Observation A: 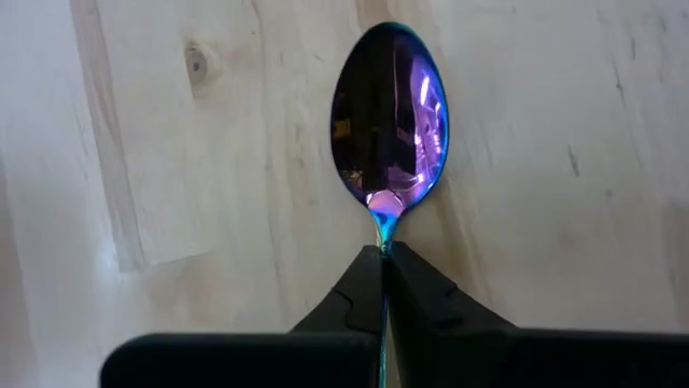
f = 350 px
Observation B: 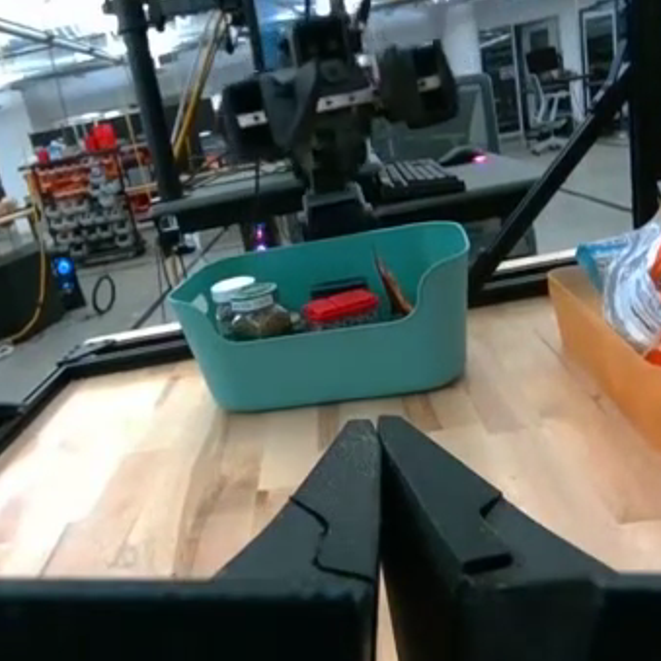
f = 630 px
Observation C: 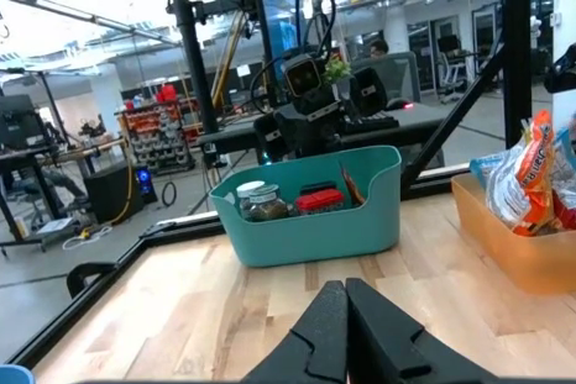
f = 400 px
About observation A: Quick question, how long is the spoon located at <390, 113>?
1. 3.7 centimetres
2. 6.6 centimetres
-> 2
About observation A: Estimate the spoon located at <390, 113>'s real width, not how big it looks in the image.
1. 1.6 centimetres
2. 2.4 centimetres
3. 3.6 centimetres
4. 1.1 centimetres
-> 3
